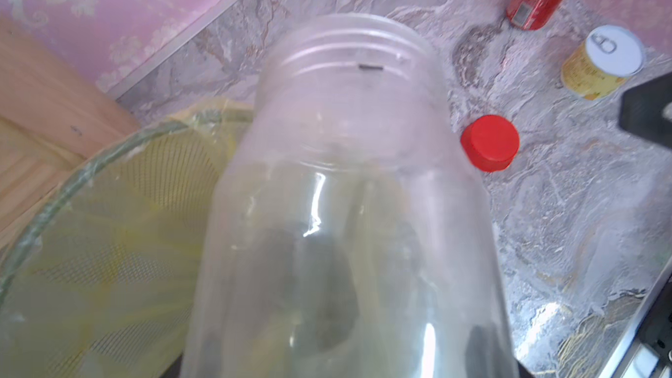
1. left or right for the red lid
right
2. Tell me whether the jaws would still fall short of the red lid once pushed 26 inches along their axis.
no
